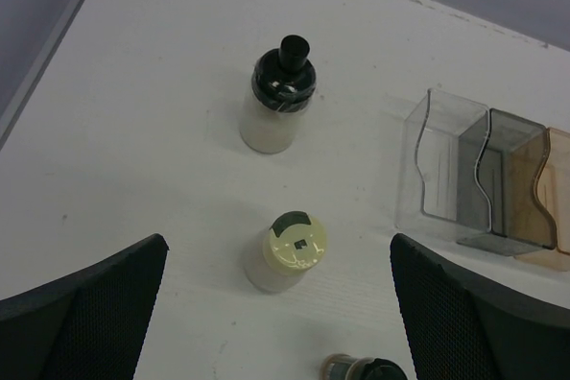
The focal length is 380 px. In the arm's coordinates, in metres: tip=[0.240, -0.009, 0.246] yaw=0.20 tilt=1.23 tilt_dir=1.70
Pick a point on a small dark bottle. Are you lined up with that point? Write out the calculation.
Small dark bottle: pixel (278, 99)
Going straight down, the gripper lands at: (230, 312)
Error right in the image ~ 0.023 m
Error up in the image ~ 0.169 m
Image right, in the arm's axes = (cos(yaw), sin(yaw)) = (cos(0.20), sin(0.20)) = (0.980, 0.199)
Image up, in the arm's axes = (-sin(yaw), cos(yaw)) = (-0.199, 0.980)
Move = error right * image right + error up * image up = 0.023 * (0.980, 0.199) + 0.169 * (-0.199, 0.980) = (-0.011, 0.170) m
New position = tip + move = (0.240, -0.009) + (-0.011, 0.170) = (0.229, 0.161) m
Length of the move = sqrt((-0.011)**2 + 0.170**2) = 0.170 m
Lined up (within 0.02 m)? 0.170 >= 0.02, so no
